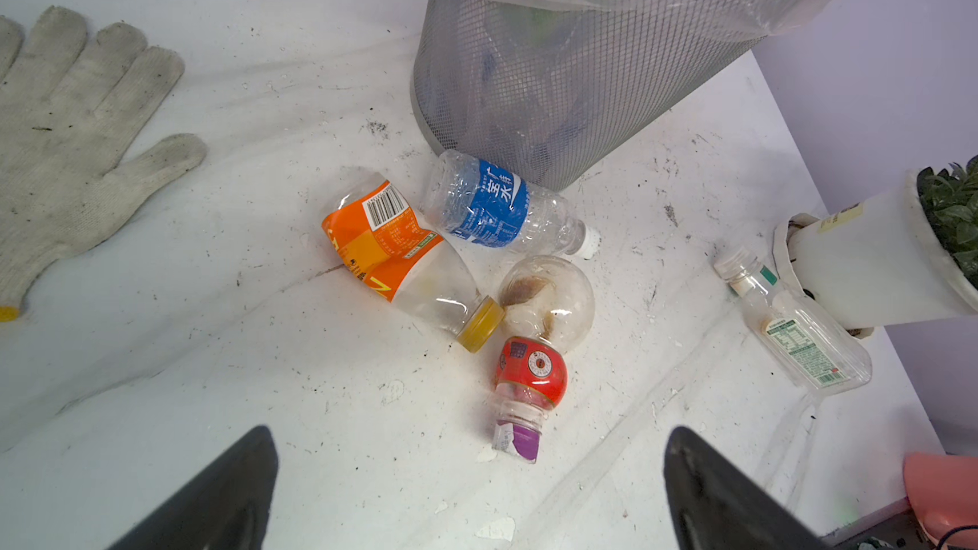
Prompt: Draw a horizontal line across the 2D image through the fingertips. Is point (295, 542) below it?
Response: yes

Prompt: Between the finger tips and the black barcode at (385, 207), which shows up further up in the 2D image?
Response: the black barcode at (385, 207)

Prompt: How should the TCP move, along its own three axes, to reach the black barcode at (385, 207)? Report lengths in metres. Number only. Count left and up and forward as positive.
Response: [0.065, -0.030, 0.212]

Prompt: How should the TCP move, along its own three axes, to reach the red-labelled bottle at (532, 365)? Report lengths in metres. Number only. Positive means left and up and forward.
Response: [-0.044, -0.116, 0.143]

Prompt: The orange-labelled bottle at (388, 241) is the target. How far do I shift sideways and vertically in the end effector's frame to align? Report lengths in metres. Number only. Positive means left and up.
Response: [0.064, -0.054]

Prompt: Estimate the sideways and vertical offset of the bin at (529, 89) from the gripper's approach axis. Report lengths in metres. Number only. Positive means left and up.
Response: [-0.041, 0.049]

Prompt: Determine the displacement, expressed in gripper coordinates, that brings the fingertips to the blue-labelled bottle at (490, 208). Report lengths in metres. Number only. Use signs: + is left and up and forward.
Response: [-0.016, -0.035, 0.218]

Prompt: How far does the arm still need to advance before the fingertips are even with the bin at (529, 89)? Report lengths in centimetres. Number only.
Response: 21.6

